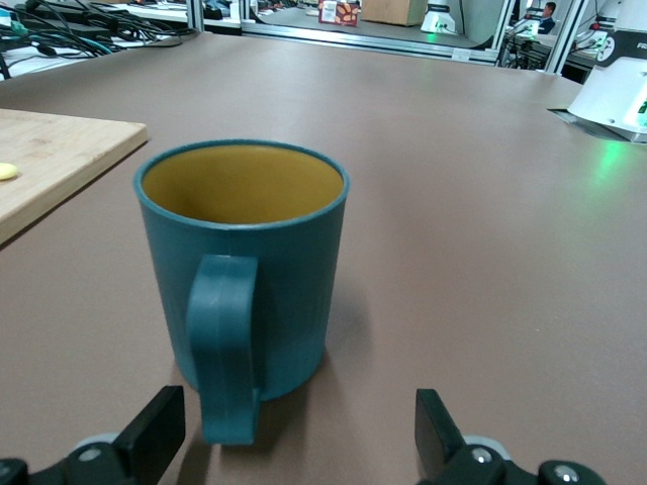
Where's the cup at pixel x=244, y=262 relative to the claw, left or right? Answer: left
